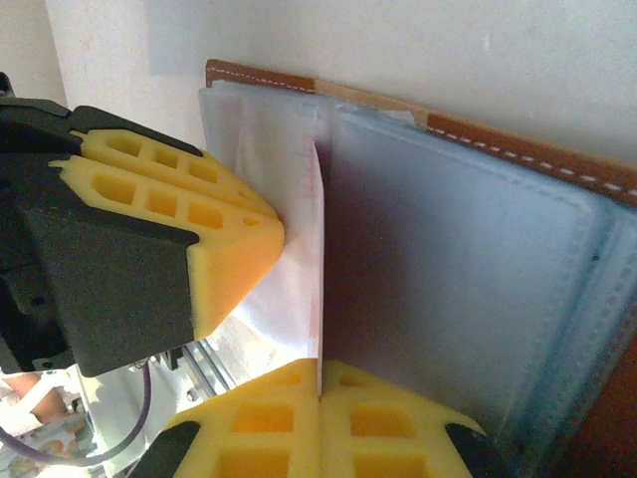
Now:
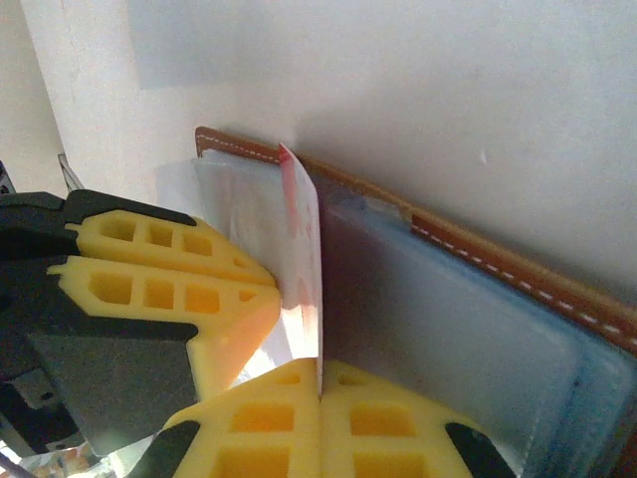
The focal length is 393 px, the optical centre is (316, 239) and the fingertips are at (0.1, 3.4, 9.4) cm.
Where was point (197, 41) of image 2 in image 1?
out of view
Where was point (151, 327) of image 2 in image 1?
[152, 227]
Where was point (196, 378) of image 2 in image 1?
[194, 291]
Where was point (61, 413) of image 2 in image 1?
[51, 327]
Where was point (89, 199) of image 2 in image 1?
[95, 115]
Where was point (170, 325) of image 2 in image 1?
[172, 229]
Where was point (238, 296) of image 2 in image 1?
[241, 220]
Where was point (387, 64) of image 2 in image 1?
out of view
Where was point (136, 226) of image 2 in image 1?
[142, 146]
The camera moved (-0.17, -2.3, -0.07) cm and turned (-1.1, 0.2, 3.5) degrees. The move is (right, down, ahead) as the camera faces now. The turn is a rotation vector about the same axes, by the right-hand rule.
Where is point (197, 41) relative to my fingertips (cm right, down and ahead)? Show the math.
Match in image 1: out of view, so can't triangulate
Depth ≈ 13.8 cm
Right of the camera = (x − centre x) × depth / focal length = (197 − 316) × 13.8 / 393 = -4.2 cm
Down from the camera = (y − centre y) × depth / focal length = (41 − 239) × 13.8 / 393 = -7.0 cm
From the fingertips = (right, down, depth) − fingertips = (-4.2, -7.0, 13.8) − (0.1, 3.4, 9.4) = (-4.3, -10.4, 4.4) cm
Between the fingers? no
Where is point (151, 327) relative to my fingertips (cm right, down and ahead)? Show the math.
Match in image 1: (152, 227)
Lens distortion: small
With the camera's turn undone = (152, 227) rotated by (1.1, -0.2, -3.5) degrees = (150, 230)
Shift in y = 230 − 327 = -97 px
Pixels from centre = 230 − 239 = -9 px
Depth = (focal length × move down − pixels from centre × move ahead) / shift = (393 × (-2.3) − (-9) × (-0.07)) / (-97) = (-903.9 − 0.63) / (-97) = -904.53 / (-97) = 9.3 cm
Right of the camera = (x − centre x) × depth / focal length = (151 − 316) × 9.3 / 393 = -3.9 cm
Down from the camera = (y − centre y) × depth / focal length = (327 − 239) × 9.3 / 393 = 2.1 cm
From the fingertips = (right, down, depth) − fingertips = (-3.9, 2.1, 9.3) − (0.1, 3.4, 9.4) = (-4.0, -1.3, -0.1) cm
Between the fingers? maybe
